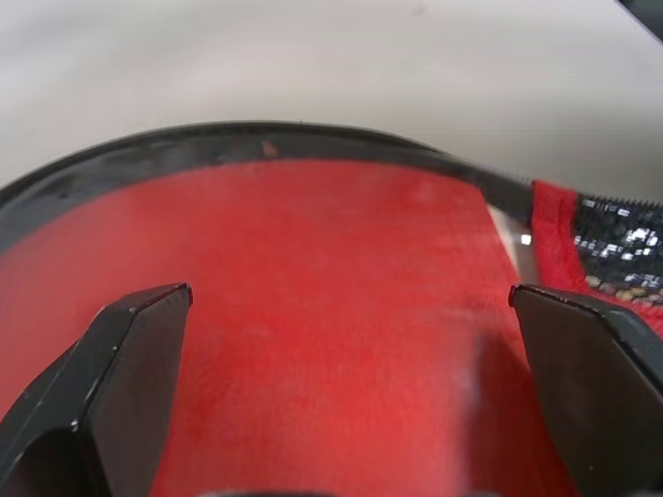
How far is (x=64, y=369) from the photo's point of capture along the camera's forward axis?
0.062 m

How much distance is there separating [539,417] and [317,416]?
0.044 metres

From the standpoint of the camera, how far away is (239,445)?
0.091 meters

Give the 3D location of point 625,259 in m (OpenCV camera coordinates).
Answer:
(0.072, 0.003, 0.122)

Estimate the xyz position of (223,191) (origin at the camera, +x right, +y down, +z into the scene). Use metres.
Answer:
(-0.033, -0.017, 0.145)

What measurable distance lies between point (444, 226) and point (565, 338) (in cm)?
5.6

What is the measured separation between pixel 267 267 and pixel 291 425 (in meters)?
0.042

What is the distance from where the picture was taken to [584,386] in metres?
0.077

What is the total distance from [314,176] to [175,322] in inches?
2.93

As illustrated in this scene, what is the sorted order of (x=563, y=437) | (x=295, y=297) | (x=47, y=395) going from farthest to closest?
1. (x=295, y=297)
2. (x=563, y=437)
3. (x=47, y=395)

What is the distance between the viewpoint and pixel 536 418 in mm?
96

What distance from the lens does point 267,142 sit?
0.161m

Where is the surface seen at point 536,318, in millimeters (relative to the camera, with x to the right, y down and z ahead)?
(39, 14, 94)

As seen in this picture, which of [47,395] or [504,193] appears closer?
[47,395]

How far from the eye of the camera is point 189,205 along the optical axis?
139 mm

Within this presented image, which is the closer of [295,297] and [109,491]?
[109,491]

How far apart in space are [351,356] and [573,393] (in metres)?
0.043

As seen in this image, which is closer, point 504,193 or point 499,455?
point 499,455

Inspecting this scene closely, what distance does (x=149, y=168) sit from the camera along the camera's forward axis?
15.2 cm

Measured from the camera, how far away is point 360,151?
0.156m

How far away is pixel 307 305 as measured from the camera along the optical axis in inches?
4.47

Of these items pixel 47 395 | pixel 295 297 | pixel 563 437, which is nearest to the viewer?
pixel 47 395

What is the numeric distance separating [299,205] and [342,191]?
1.4 cm
